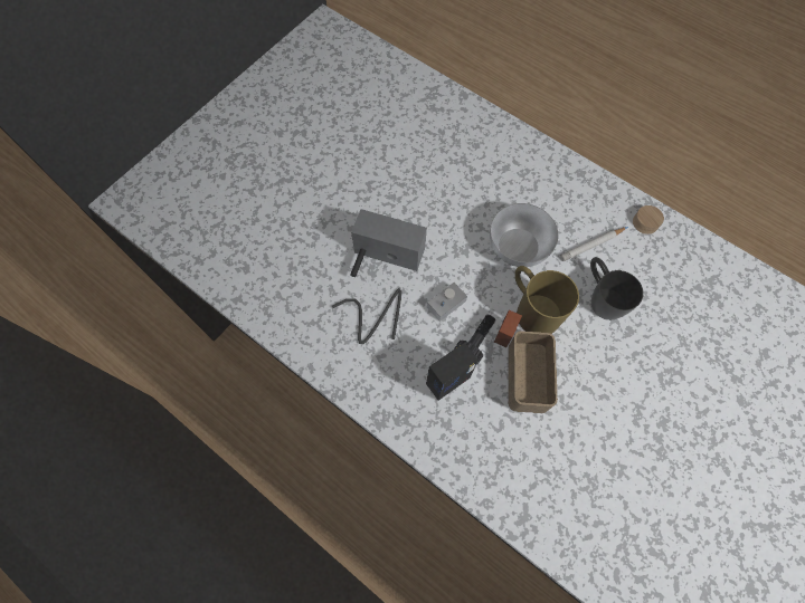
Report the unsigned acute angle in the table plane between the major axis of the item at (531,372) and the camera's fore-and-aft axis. 3 deg
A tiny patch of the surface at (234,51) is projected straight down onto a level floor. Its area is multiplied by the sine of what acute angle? 0 deg
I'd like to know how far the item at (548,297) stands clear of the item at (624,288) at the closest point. 4.9 centimeters
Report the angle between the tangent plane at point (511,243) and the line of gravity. 90 deg
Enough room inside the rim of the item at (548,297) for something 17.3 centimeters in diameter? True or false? false
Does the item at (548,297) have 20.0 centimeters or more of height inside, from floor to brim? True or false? false
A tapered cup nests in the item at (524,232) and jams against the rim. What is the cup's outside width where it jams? 11.7 centimeters
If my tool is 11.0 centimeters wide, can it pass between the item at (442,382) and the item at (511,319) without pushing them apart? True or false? false
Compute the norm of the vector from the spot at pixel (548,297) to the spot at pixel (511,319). 11.3 centimeters
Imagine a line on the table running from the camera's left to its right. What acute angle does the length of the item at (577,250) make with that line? 27 deg
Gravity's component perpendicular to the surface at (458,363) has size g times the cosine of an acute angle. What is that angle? 1 deg
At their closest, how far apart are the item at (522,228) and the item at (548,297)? 1.2 centimeters
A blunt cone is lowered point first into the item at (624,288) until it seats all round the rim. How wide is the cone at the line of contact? 7.0 centimeters
